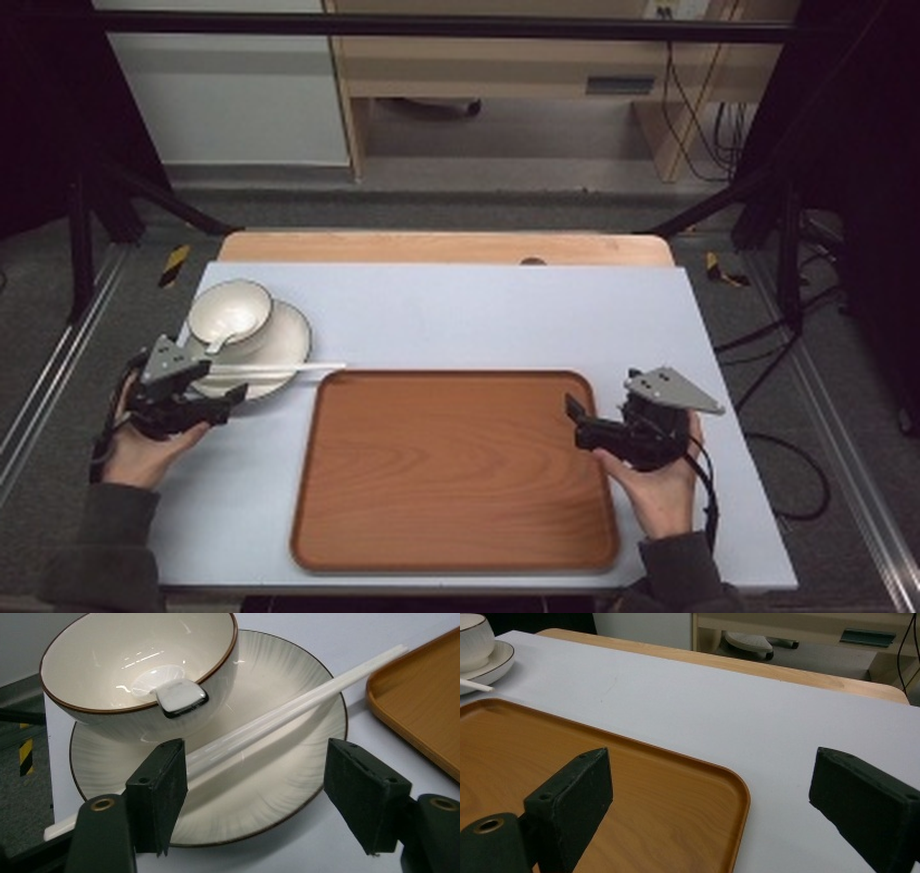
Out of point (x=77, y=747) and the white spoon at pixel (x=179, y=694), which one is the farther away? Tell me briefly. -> Point (x=77, y=747).
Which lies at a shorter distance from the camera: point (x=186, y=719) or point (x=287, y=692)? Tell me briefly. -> Looks like point (x=186, y=719).
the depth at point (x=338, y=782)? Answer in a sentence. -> It's 8.8 centimetres away.
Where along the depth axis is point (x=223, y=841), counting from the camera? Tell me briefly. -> About 11.0 centimetres.
